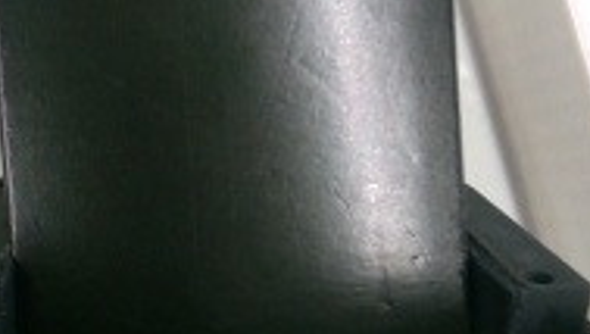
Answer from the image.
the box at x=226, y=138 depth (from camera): 3.1 in
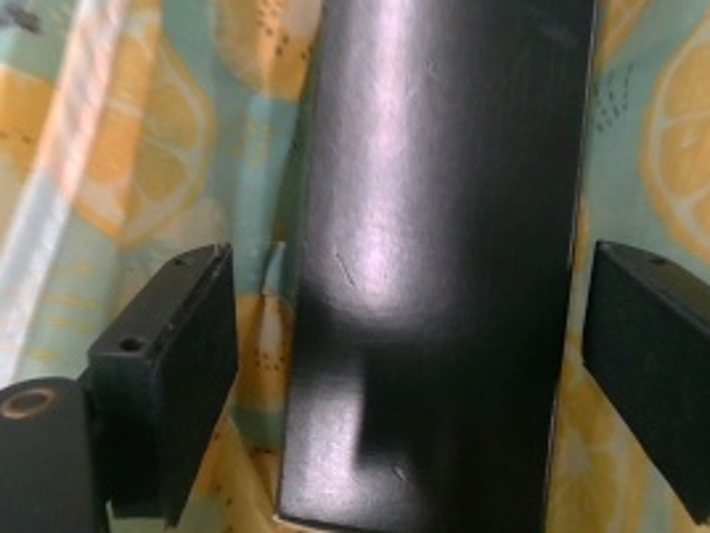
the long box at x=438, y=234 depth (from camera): 3.5 in
